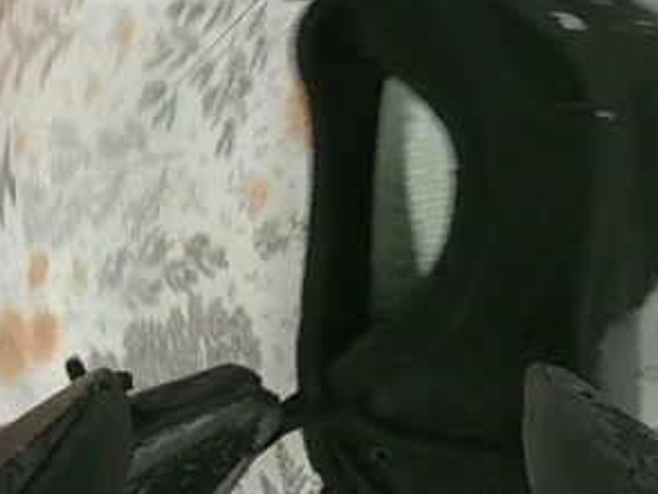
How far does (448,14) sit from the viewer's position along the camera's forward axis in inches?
9.57

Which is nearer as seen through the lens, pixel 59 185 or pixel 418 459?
pixel 418 459

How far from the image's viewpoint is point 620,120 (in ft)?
0.863

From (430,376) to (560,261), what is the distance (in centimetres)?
4.6

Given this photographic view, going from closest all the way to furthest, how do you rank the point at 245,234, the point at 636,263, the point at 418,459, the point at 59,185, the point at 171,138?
1. the point at 418,459
2. the point at 636,263
3. the point at 245,234
4. the point at 171,138
5. the point at 59,185

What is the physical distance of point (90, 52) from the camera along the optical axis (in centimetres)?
53.2

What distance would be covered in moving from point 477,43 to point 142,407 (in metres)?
0.121

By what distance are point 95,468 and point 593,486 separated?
2.45 inches

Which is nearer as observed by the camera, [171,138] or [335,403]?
[335,403]

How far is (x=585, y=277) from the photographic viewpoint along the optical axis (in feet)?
0.849

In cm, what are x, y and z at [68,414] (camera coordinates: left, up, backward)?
(3.2, -2.1, -11.9)

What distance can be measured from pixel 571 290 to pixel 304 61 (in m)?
0.092

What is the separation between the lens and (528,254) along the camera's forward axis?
0.799ft

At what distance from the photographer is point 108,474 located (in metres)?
0.132

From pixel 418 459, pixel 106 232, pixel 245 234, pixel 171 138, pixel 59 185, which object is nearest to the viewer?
pixel 418 459

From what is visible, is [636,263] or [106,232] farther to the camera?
[106,232]

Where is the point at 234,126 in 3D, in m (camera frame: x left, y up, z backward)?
(0.043, 0.054, -0.441)

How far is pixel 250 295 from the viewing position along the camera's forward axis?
1.394 ft

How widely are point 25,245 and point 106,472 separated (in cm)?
46.1

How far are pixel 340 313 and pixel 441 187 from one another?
0.051 meters

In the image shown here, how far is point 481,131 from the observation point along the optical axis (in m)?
0.238

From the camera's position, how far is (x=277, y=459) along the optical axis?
1.337 feet

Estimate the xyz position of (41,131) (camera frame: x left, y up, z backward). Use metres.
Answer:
(0.166, 0.067, -0.563)
